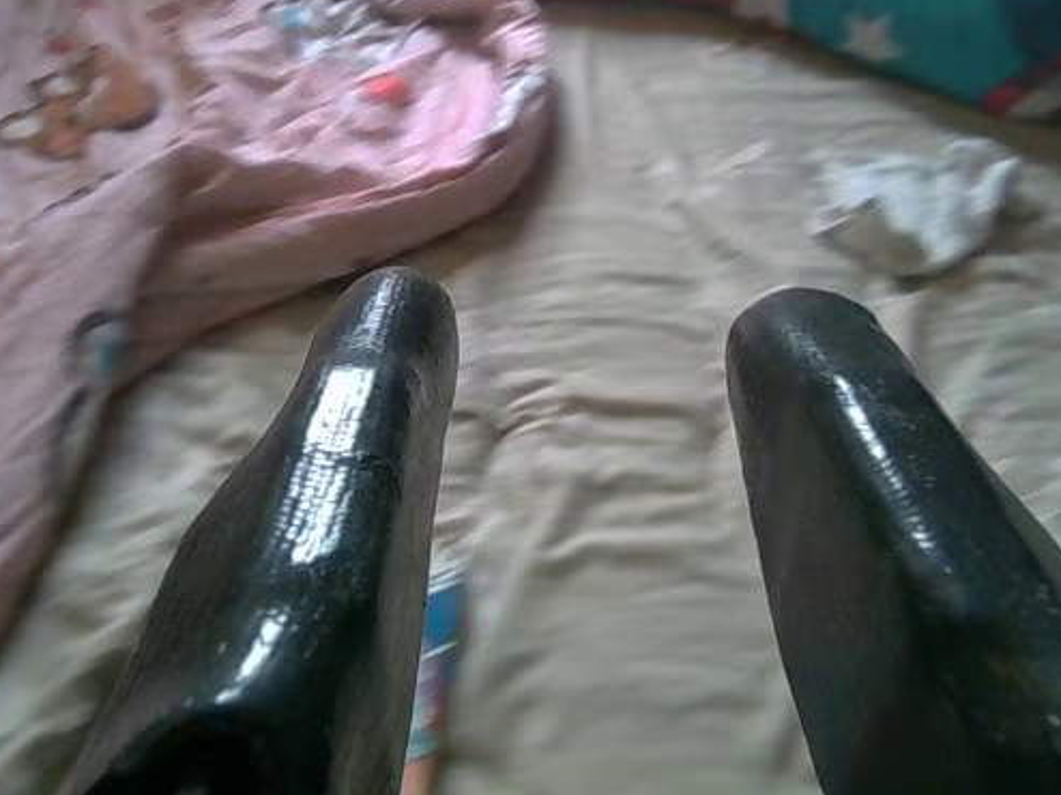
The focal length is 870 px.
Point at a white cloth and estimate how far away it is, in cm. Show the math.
Position in the image: (907, 213)
Edge pixels: (812, 228), (1022, 195)
Size in the image = sqrt((1022 - 812)^2 + (228 - 195)^2) = 213 px
Actual size ≈ 18.6 cm
Distance = focal length * actual size / size in the image = 870 * 18.6 / 213 = 76.0 cm
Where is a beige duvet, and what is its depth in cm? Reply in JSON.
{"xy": [621, 671], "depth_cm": 44.3}
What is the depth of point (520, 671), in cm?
44.5
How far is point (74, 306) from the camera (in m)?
0.57
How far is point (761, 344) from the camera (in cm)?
9.4
